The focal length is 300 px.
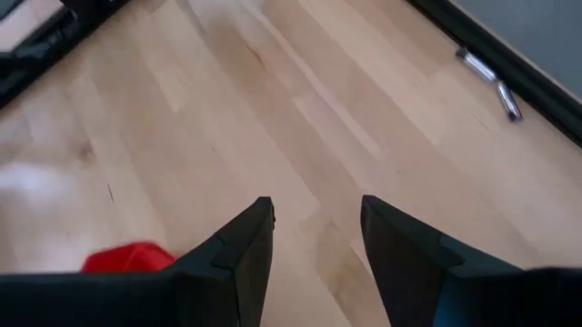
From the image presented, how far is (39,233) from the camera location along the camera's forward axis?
447mm

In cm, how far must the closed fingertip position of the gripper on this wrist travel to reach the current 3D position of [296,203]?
24.6

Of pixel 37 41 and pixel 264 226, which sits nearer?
pixel 264 226

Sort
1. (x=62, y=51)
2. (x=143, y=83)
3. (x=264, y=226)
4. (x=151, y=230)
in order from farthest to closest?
(x=62, y=51)
(x=143, y=83)
(x=151, y=230)
(x=264, y=226)

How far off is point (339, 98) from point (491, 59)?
0.555 ft

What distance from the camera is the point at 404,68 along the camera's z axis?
35.6cm

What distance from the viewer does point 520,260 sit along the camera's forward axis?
0.926 feet

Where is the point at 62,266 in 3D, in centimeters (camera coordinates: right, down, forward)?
(-32.8, 15.2, 42.2)

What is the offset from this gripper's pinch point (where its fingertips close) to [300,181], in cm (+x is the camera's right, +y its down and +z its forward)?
(0.3, 0.5, 24.9)

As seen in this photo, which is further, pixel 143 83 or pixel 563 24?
pixel 143 83

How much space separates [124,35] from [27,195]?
0.305 m

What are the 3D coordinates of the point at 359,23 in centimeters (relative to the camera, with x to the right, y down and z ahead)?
(9.2, -18.2, 38.6)

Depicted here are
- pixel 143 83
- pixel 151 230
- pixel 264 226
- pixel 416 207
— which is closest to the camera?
pixel 264 226

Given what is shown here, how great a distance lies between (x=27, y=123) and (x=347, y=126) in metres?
0.549

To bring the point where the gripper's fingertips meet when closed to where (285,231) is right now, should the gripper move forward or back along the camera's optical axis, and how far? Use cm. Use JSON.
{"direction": "forward", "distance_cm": 24.0}

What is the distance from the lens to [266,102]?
0.395 meters

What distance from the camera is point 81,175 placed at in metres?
0.451

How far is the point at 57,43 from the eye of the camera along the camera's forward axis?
0.506m

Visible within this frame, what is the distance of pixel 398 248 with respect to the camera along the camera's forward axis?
0.255 feet

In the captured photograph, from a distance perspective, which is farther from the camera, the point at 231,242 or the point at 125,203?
the point at 125,203

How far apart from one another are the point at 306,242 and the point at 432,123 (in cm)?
19.7

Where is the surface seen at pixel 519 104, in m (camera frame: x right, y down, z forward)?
(0.246, -0.060, 0.312)

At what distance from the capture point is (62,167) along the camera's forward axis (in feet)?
1.528

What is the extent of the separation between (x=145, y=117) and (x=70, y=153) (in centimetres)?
14.4

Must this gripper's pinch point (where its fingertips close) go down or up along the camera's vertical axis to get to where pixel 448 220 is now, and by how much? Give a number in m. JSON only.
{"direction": "down", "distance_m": 0.043}

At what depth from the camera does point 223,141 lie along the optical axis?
399 millimetres

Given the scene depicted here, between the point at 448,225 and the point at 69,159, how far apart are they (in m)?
0.544
